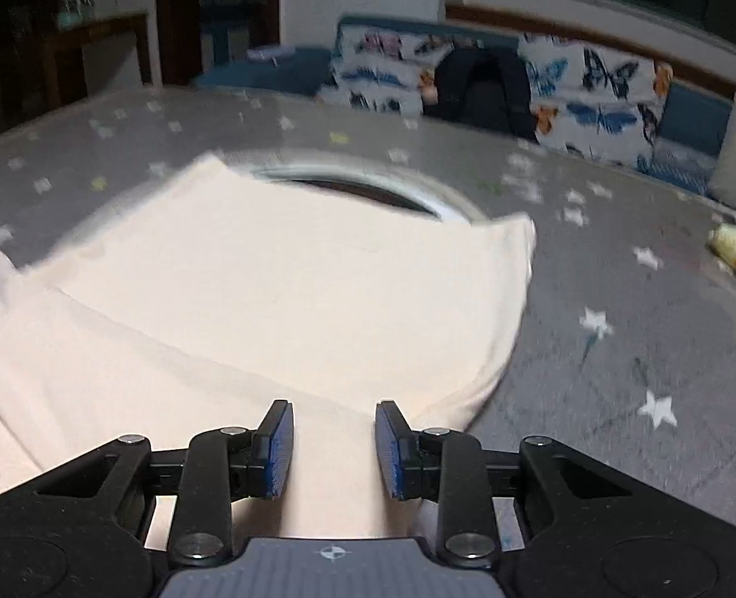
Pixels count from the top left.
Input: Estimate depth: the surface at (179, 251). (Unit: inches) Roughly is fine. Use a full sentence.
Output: The estimated depth of the surface at (179, 251) from the camera is 11 in.
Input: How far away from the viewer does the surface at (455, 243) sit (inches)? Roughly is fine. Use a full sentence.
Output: The depth of the surface at (455, 243) is 12 in.
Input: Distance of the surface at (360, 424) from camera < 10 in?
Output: Yep
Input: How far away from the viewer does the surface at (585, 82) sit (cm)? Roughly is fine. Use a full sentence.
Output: The camera is separated from the surface at (585, 82) by 142 cm.
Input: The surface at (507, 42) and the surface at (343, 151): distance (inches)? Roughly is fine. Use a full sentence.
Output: Between the surface at (507, 42) and the surface at (343, 151), the distance is 58 in.
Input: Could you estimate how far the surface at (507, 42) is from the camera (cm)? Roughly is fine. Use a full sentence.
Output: From where the picture was taken, the surface at (507, 42) is about 153 cm away.
